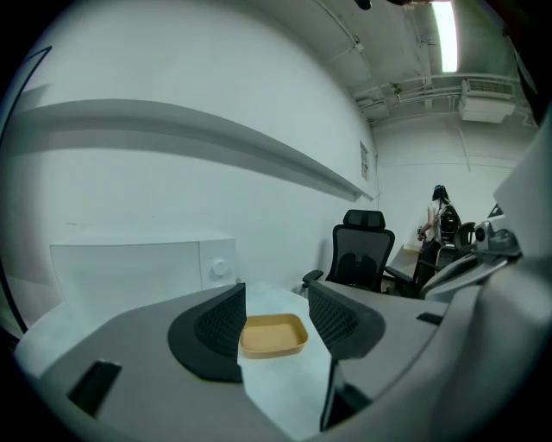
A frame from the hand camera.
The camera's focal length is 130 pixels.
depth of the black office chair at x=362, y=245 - 96.1 centimetres
